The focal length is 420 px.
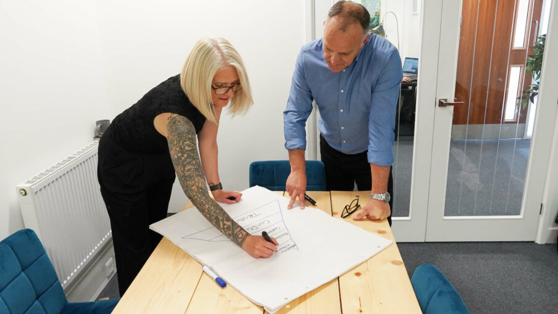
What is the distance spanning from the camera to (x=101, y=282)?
2558mm

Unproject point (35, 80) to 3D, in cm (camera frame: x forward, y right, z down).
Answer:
(215, -124, -39)

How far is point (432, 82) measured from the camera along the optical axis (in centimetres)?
265

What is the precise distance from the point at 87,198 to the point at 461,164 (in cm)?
237

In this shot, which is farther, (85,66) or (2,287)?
(85,66)

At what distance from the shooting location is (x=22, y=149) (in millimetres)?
2028

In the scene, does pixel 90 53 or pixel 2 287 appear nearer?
pixel 2 287

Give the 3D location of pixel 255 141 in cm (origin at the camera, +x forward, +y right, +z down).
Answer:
(310, -17, -11)

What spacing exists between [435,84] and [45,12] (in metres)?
2.30

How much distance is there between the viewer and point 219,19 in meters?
2.84

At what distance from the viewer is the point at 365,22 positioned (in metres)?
1.61

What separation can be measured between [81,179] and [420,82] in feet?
6.91

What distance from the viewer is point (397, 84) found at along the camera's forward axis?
5.87 ft

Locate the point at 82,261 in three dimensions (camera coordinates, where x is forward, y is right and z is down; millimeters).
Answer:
(2335, -1090, 577)

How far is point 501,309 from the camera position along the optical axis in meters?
2.26

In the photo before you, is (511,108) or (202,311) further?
(511,108)

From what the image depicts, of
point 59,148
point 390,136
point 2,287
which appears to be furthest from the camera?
point 59,148

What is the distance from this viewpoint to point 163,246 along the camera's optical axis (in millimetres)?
1483

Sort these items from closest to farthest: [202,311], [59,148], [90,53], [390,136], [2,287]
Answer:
[202,311] < [2,287] < [390,136] < [59,148] < [90,53]

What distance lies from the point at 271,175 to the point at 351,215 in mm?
640

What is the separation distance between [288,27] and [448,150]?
1336mm

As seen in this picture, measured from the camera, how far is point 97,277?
2.52 m

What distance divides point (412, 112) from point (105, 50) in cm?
214
